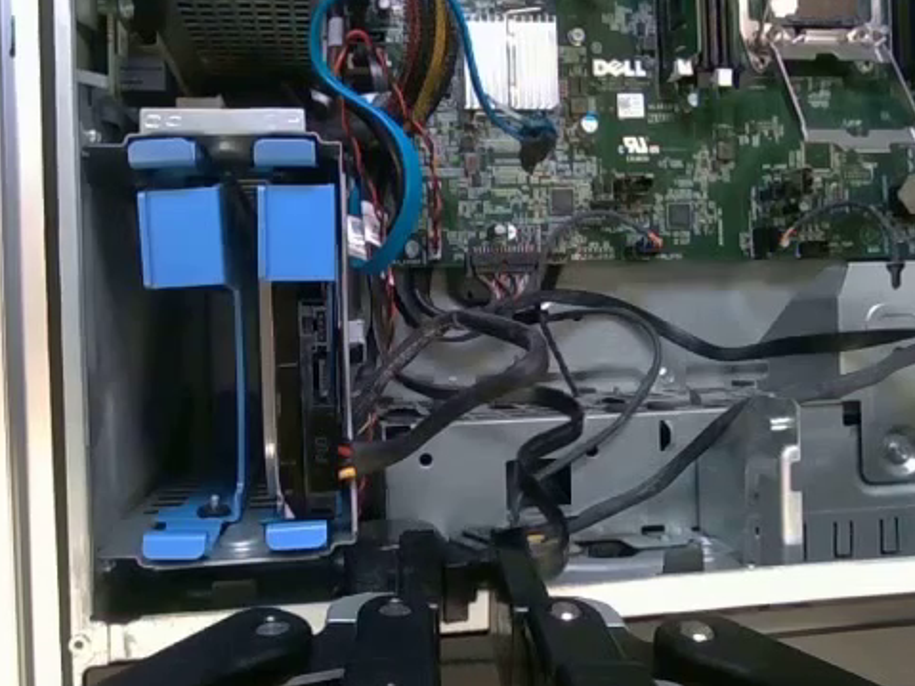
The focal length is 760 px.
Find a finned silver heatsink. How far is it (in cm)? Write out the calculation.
Pixel: (514, 52)
Opposite edges: (513, 20), (513, 107)
Size in pixels = 107 - 20 = 87 px
Actual size ≈ 4.1 cm
Depth = focal length × actual size / size in pixels = 760 × 4.1 / 87 = 35.8 cm
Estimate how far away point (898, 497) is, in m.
0.289
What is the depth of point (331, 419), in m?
0.208
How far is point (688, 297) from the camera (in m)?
0.380
